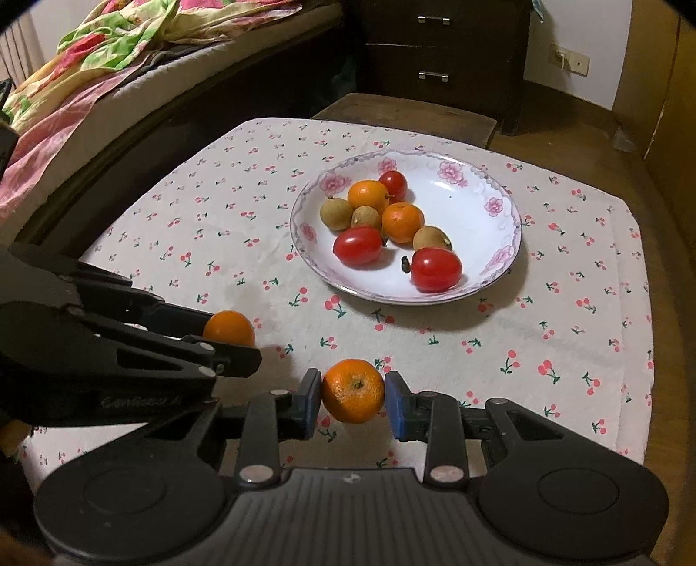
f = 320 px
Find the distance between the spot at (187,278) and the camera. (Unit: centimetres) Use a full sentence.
The z-distance from the camera to the spot at (187,278) is 27.1 cm.

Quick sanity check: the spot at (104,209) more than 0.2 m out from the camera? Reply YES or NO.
YES

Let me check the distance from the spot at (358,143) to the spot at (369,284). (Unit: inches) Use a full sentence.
As the crow flies, the spot at (358,143) to the spot at (369,284) is 9.2 in.

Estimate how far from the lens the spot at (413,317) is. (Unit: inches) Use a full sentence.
The spot at (413,317) is at a depth of 8.9 in.

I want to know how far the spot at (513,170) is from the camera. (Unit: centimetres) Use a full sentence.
Along the camera's viewing axis, the spot at (513,170) is 30.7 cm out.

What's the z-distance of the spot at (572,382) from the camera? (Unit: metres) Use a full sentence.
Seen from the camera, the spot at (572,382) lies at a depth of 0.182 m.

